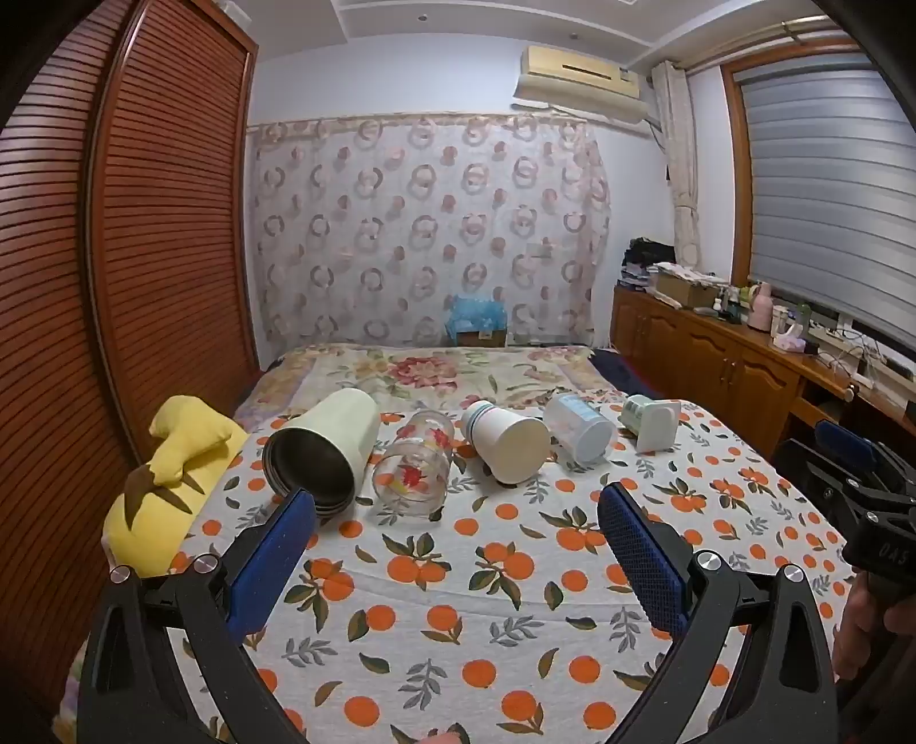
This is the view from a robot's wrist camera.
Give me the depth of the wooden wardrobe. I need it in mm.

The wooden wardrobe appears at a camera distance of 662 mm.

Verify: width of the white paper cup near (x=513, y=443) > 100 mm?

Nope.

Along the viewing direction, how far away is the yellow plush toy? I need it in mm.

The yellow plush toy has a depth from the camera of 456 mm.

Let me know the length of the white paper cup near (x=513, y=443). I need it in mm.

The real-world length of the white paper cup near (x=513, y=443) comes to approximately 96 mm.

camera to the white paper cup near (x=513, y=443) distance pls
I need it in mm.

Measured from the camera, the white paper cup near (x=513, y=443) is 325 mm away.

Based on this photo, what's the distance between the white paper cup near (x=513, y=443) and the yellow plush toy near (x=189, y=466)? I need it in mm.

The distance of the white paper cup near (x=513, y=443) from the yellow plush toy near (x=189, y=466) is about 527 mm.

